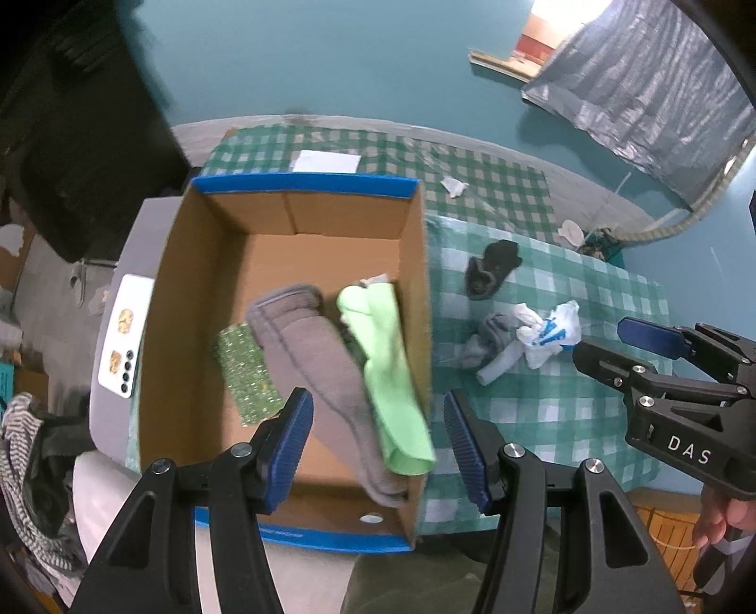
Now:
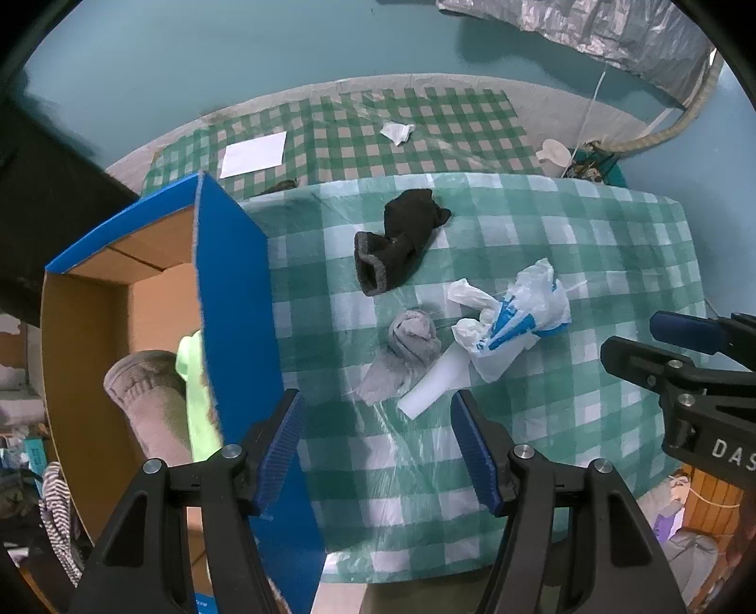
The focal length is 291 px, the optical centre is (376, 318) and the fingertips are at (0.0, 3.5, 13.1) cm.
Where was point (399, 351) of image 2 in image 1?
[488, 336]
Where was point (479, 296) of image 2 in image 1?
[531, 316]
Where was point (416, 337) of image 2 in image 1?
[502, 328]
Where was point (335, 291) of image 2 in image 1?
[445, 290]
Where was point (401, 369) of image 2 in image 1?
[487, 348]
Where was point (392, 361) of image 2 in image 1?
[481, 342]
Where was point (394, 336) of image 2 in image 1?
[488, 325]
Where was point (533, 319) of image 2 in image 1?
[565, 332]
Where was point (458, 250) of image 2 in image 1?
[520, 285]
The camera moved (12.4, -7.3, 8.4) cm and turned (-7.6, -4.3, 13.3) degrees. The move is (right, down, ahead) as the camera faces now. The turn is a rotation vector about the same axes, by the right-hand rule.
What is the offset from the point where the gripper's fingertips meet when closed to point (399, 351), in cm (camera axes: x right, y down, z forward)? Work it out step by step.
Match in image 1: (488, 336)
Lens distortion: too large to triangulate
Depth ≈ 20.0 cm
Right of the camera = (x − centre x) × depth ÷ focal length = (399 − 376) × 20.0 ÷ 291 = 1.6 cm
Down from the camera = (y − centre y) × depth ÷ focal length = (351 − 318) × 20.0 ÷ 291 = 2.3 cm
Offset = (right, down, depth) − fingertips = (1.6, 2.3, 20.0) − (0.0, 3.5, 13.1) = (1.6, -1.2, 6.9) cm
If I closed now, would that point be between the fingertips? no
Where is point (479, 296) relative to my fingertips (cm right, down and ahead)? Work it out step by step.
Match in image 1: (531, 316)
Lens distortion: too large to triangulate
Depth ≈ 21.1 cm
Right of the camera ≈ 7.8 cm
Down from the camera ≈ -1.6 cm
Offset = (right, down, depth) − fingertips = (7.8, -1.6, 21.1) − (0.0, 3.5, 13.1) = (7.8, -5.1, 8.0) cm
If I closed now, would that point be between the fingertips? no
